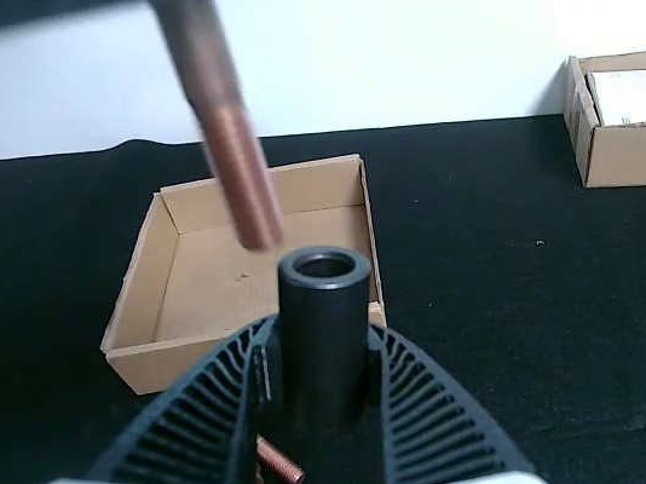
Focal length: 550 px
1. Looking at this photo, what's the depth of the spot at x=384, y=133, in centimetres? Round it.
about 49 cm
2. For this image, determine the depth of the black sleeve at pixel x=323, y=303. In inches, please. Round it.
about 4 in
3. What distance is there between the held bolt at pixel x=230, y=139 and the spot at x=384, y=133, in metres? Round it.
about 0.41 m
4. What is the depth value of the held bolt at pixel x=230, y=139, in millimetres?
about 92 mm
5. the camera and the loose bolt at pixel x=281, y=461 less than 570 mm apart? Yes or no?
yes
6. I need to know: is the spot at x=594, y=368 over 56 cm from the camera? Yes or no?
no
